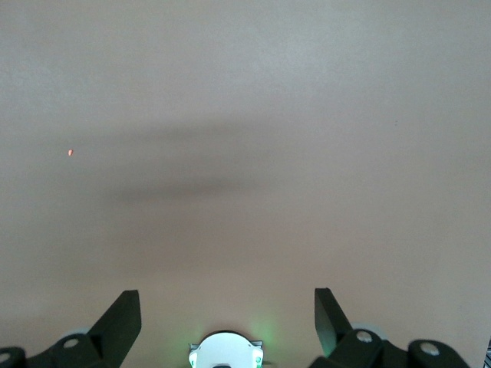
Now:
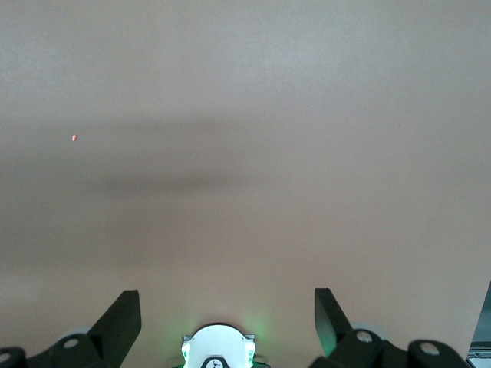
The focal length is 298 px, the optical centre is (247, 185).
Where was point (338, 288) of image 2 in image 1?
[346, 291]
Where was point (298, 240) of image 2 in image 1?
[299, 243]
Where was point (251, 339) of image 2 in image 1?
[258, 346]
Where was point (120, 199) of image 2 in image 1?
[118, 211]
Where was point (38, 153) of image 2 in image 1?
[37, 170]
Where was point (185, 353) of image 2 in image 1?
[192, 362]
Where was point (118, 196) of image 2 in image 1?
[117, 208]
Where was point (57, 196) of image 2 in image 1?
[57, 211]
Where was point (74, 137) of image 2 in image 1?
[70, 152]
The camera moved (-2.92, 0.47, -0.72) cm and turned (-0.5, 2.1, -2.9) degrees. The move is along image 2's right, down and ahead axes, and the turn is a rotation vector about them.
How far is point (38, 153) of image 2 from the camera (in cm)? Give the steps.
Match in image 1: (37, 170)
Lens distortion: small
Corrected for the turn = (37, 170) rotated by (0.5, -2.1, 2.9) degrees = (21, 156)
Parallax in x = 21 - 38 = -17 px
Pixels from centre = 21 - 247 = -226 px
Depth = (focal length × move right - pixels from centre × move ahead) / parallax = (298 × (-2.92) - (-226) × (-0.72)) / (-17) = (-870.16 - 162.72) / (-17) = -1032.88 / (-17) = 60.8 cm
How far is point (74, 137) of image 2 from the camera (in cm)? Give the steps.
Match in image 1: (70, 152)
Lens distortion: small
Corrected for the turn = (70, 152) rotated by (0.5, -2.1, 2.9) degrees = (57, 139)
Parallax in x = 57 - 74 = -17 px
Pixels from centre = 57 - 247 = -190 px
Depth = (focal length × move right - pixels from centre × move ahead) / parallax = (298 × (-2.92) - (-190) × (-0.72)) / (-17) = (-870.16 - 136.8) / (-17) = -1006.96 / (-17) = 59.2 cm
